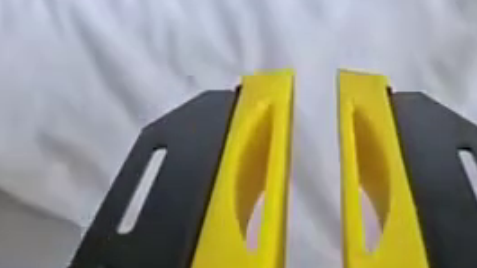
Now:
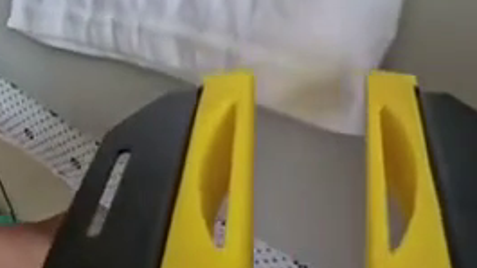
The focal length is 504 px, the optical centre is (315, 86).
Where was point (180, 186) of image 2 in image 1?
moved
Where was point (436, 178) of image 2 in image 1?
moved
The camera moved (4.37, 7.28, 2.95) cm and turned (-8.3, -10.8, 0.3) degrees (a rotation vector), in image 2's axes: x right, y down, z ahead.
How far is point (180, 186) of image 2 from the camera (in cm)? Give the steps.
Same point in image 1: it moved, so can't triangulate
Depth by eye ≈ 8.5 cm
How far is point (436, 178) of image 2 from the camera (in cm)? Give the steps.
Same point in image 1: it moved, so can't triangulate
Depth by eye ≈ 8.7 cm
